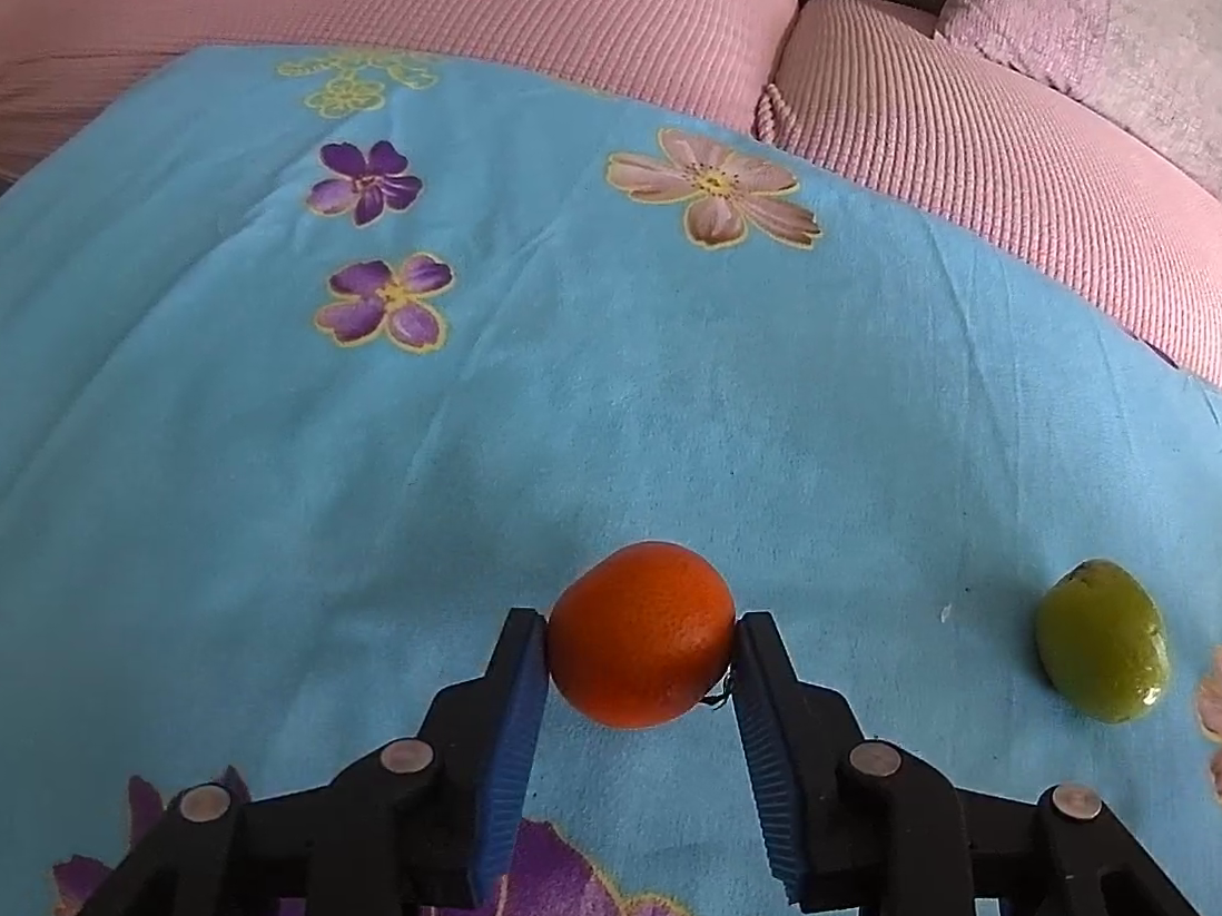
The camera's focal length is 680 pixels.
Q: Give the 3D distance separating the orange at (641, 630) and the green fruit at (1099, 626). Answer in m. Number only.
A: 0.137
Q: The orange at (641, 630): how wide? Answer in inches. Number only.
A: 1.3
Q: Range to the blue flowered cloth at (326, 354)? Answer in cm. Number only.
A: 17.7
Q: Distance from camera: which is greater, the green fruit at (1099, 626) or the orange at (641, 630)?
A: green fruit
